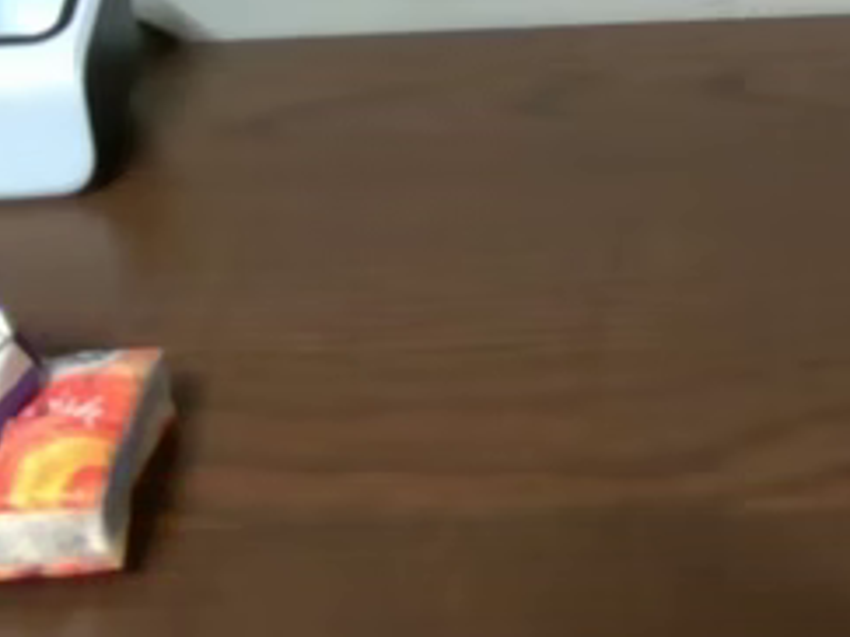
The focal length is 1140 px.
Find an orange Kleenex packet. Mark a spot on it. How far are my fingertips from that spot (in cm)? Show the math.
Where the fingertips would meet: at (508, 619), depth ~ 9.5 cm
Orange Kleenex packet: at (36, 519), depth ~ 28.9 cm
Ahead = object depth - fingertip depth = 28.9 - 9.5 = 19.4 cm
Right of the fingertips ~ -12.1 cm
Down from the fingertips ~ 4.7 cm
Total distance = sqrt(ahead**2 + right**2 + down**2) = sqrt(19.4**2 + (-12.1)**2 + 4.7**2) = 23.3 cm
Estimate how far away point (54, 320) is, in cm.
40.7
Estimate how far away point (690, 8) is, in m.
0.61
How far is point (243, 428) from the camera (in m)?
0.35
